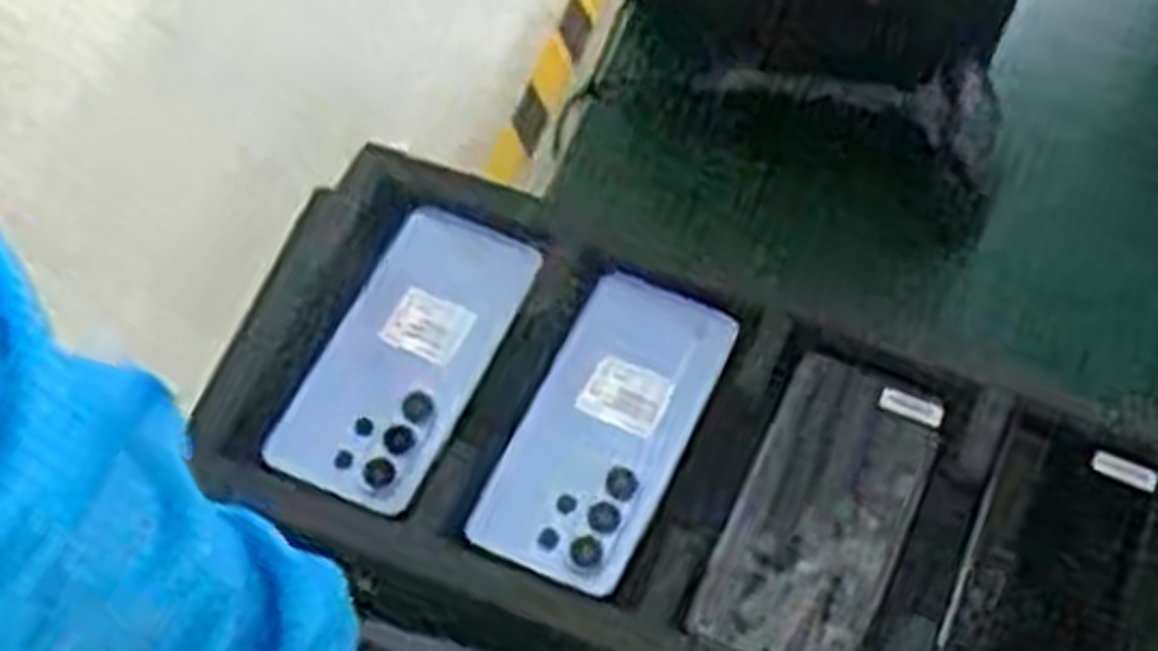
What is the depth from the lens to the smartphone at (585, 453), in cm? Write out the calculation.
Edge pixels: (673, 293), (533, 573)
Real size parallel to the image plane ≈ 15.7 cm
Size in the image = √((673 - 533)² + (573 - 293)²) = 313 px
Focal length ≈ 1550 px
Distance from the camera = focal length × real size / size in the image = 1550 × 15.7 / 313 = 77.7 cm
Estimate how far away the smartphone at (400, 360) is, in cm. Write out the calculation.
Edge pixels: (488, 227), (326, 493)
Real size parallel to the image plane ≈ 15.8 cm
Size in the image = √((488 - 326)² + (493 - 227)²) = 311 px
Distance from the camera = focal length × real size / size in the image = 1550 × 15.8 / 311 = 78.7 cm
